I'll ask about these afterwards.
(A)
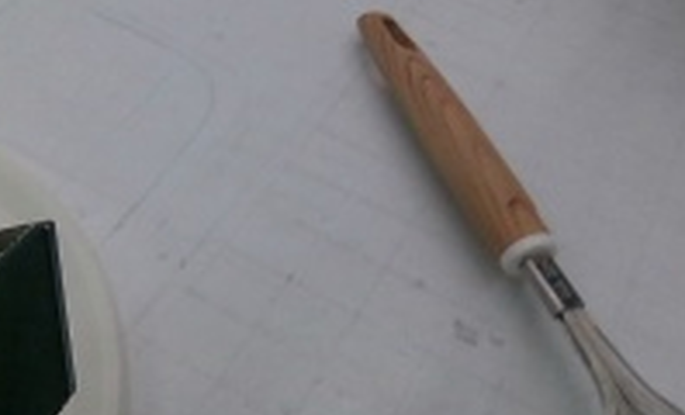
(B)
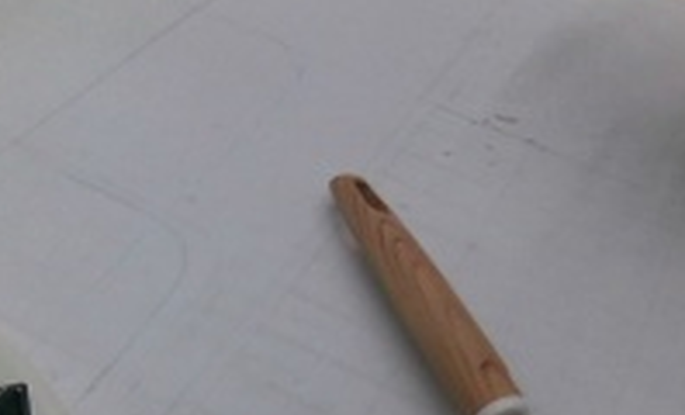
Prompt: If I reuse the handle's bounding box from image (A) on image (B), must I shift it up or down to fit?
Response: Down

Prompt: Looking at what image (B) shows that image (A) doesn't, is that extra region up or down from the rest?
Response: Up

